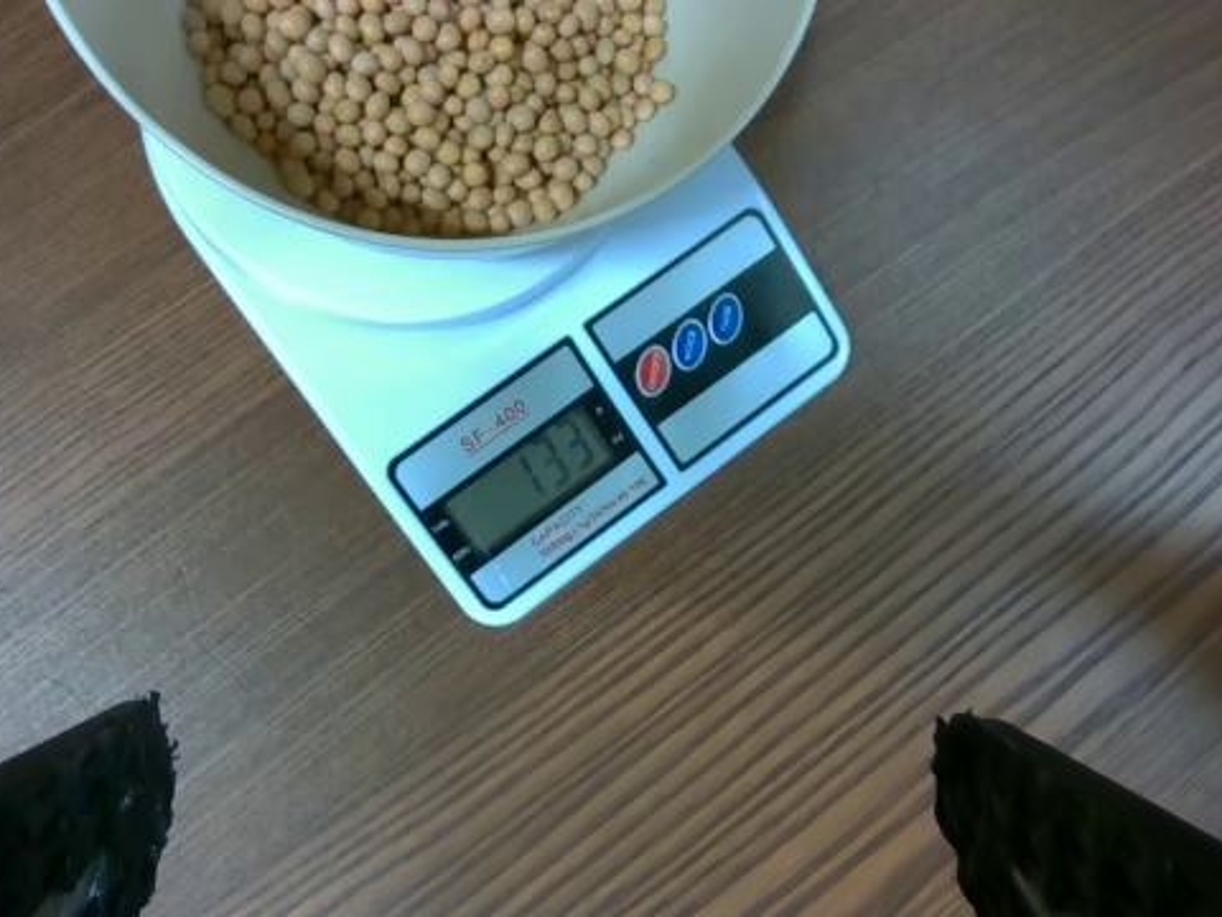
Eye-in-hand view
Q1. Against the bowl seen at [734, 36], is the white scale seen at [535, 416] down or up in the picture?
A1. down

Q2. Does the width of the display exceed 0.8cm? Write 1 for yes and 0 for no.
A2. 1

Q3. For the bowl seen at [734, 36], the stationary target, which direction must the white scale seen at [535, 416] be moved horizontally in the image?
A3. right

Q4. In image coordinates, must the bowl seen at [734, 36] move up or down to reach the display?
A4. down

